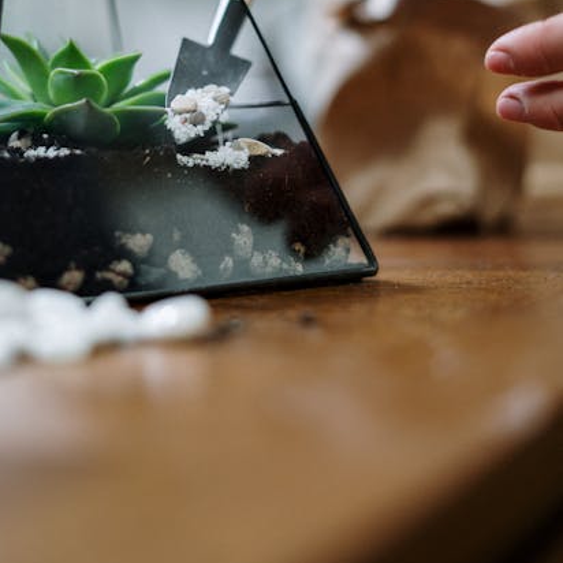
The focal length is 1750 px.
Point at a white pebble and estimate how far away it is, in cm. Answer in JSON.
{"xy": [175, 319], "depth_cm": 60.7}
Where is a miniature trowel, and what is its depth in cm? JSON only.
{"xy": [230, 3], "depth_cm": 76.8}
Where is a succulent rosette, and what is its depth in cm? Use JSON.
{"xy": [56, 97], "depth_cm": 69.4}
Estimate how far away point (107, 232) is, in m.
0.664
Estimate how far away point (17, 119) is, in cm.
67.9
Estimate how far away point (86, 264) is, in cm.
66.0
